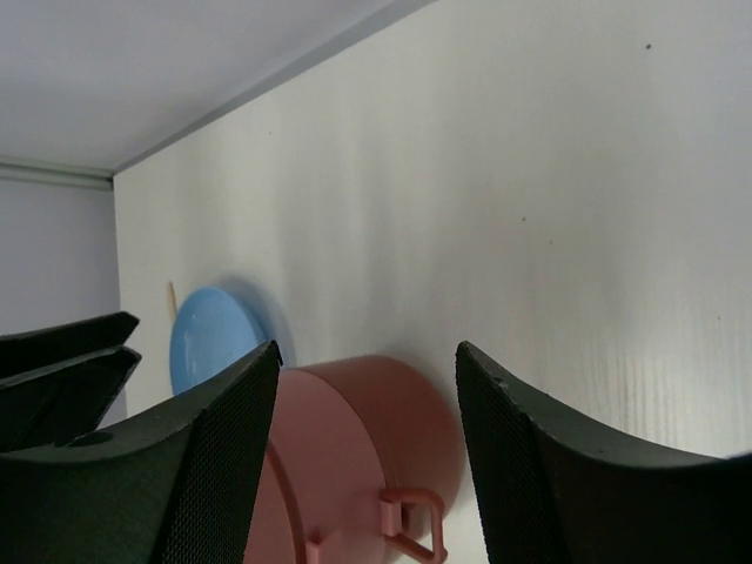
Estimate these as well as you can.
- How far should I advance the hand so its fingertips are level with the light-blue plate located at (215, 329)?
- 227mm
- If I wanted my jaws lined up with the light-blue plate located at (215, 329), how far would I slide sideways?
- left: 183mm
